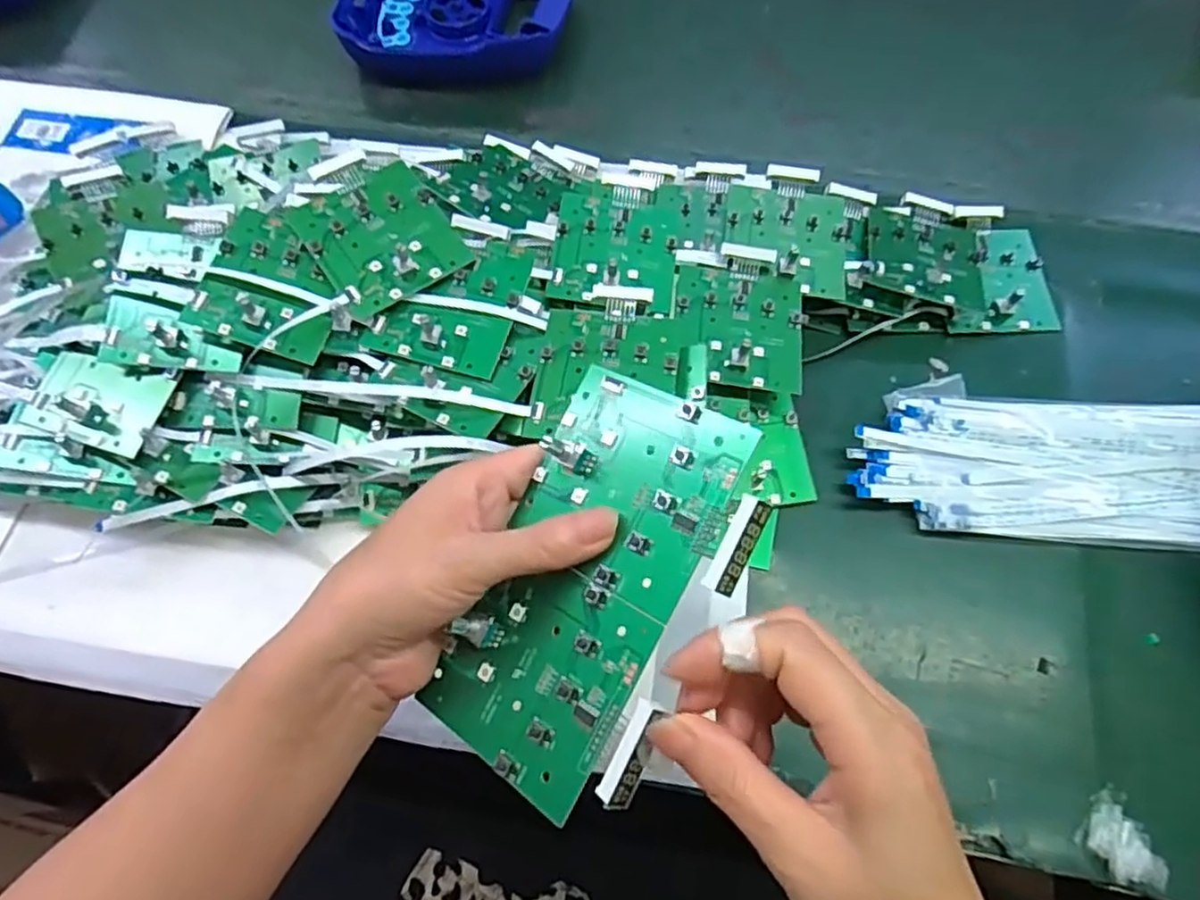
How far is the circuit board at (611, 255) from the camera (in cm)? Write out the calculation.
Endpoints: (552, 247), (675, 264)
Actual size ≈ 7.6 cm
Size in the image = √((675 - 552)² + (264 - 247)²) = 124 px
Focal length ≈ 700 px
Depth = focal length · actual size / size in the image = 700 · 7.6 / 124 = 42.9 cm
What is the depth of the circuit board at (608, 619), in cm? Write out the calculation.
Endpoints: (693, 401), (503, 780)
Actual size ≈ 15.6 cm
Size in the image = √((693 - 503)² + (780 - 401)²) = 424 px
Depth = focal length · actual size / size in the image = 700 · 15.6 / 424 = 25.8 cm
